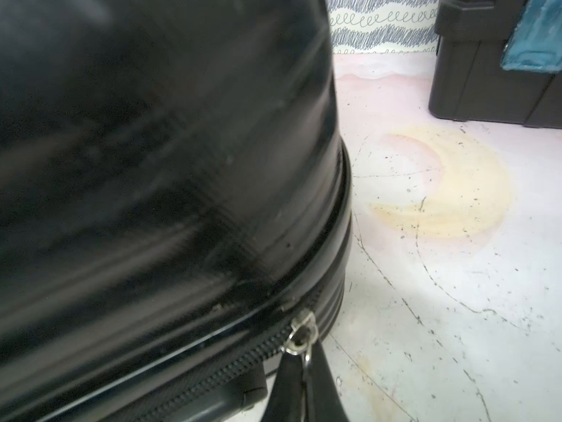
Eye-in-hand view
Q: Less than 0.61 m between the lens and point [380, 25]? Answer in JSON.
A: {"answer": true}
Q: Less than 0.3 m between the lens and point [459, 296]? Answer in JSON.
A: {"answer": true}
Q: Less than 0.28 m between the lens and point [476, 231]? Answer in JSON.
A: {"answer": true}
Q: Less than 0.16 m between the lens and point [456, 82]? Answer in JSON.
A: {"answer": false}
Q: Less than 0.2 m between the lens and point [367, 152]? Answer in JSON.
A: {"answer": false}
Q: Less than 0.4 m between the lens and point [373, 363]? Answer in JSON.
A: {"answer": true}
